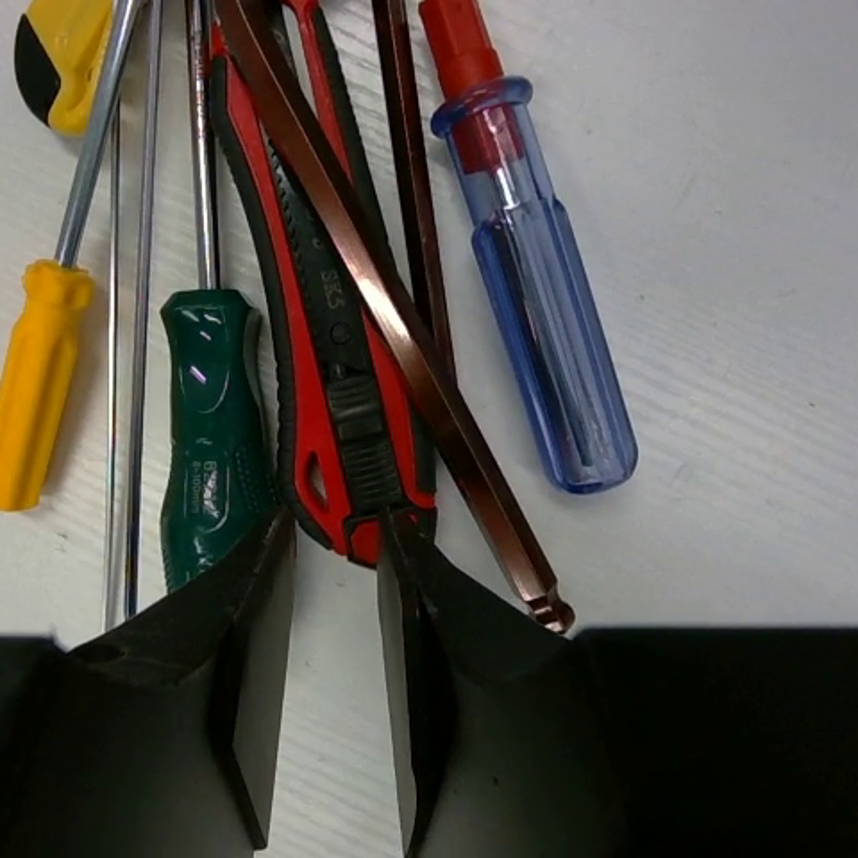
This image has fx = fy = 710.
Prompt: Judging by the image, how wide do you think the yellow handle at pixel x=59, y=294 is in metres? Digits only.
Response: 0.015

Prompt: Give an estimate of the distance between the yellow handle at pixel x=59, y=294 and the blue screwdriver at pixel x=524, y=242. In metres, please. Digits only.
Response: 0.111

Prompt: Along its longest axis, how long is the yellow handle at pixel x=59, y=294 in metres? Digits only.
Response: 0.066

Prompt: Looking at this photo, what's the depth of the thin screwdriver at pixel x=222, y=492 in metres? Digits only.
Response: 0.170

Prompt: How far is the blue screwdriver at pixel x=524, y=242 from me, looking through this camera in metres? Digits only.
Response: 0.160

